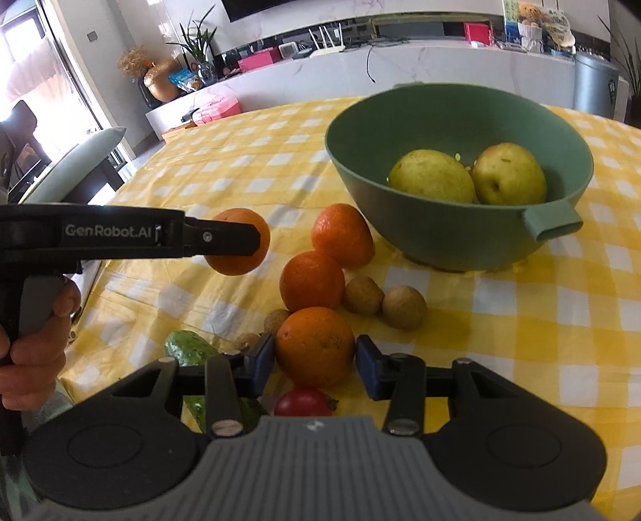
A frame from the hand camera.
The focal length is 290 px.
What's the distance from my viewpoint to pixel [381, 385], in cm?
9.2 centimeters.
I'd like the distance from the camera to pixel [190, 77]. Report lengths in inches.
68.9 inches.
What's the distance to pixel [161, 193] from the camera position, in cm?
41.3 centimeters.
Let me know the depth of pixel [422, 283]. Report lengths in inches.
7.7 inches.
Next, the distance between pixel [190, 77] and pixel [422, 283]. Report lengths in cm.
234.0 centimeters.
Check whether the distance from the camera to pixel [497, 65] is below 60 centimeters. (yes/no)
No.
